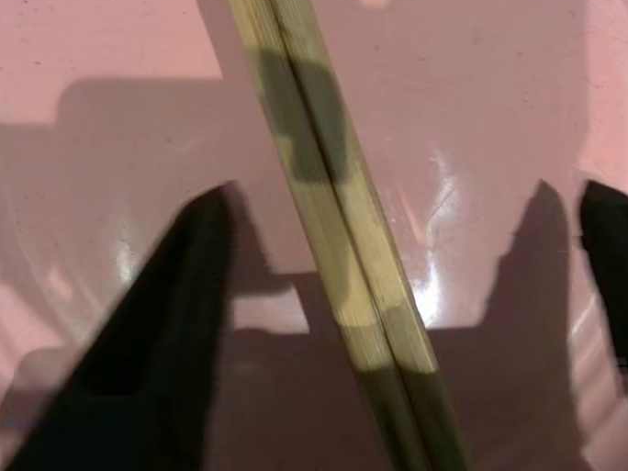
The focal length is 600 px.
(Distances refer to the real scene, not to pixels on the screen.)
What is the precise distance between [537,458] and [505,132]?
68 mm

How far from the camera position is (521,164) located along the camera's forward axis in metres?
0.13

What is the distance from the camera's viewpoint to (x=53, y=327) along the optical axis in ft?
0.40

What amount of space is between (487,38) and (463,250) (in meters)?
0.05

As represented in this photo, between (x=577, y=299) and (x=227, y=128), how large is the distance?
0.08 m

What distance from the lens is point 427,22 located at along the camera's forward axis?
0.13m

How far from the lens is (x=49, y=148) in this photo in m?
0.12

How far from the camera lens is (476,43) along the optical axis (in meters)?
0.13

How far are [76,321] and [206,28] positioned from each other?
0.06m

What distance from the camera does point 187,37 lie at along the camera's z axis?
124 millimetres

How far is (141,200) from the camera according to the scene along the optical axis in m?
0.12

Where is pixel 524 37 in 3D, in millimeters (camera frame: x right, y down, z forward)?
(50, -48, 140)

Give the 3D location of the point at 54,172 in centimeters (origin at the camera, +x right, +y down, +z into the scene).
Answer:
(-5.0, -1.2, 12.1)

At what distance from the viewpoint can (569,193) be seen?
12.9 cm

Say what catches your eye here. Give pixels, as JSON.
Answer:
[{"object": "pink plate", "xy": [606, 82]}, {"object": "wooden chopsticks", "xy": [319, 173]}]
